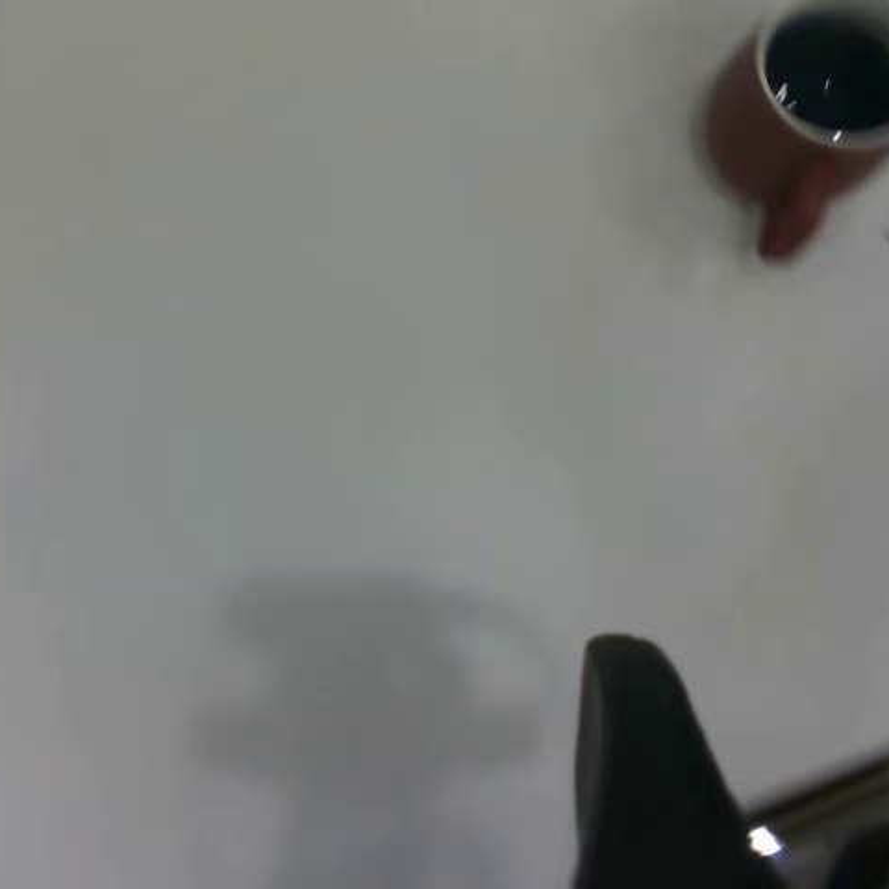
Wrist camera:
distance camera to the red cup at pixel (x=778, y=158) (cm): 52.4
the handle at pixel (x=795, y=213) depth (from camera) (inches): 21.2
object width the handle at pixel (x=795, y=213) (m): 0.023
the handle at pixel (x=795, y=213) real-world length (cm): 5.2
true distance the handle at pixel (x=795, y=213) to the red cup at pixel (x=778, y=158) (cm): 2.9
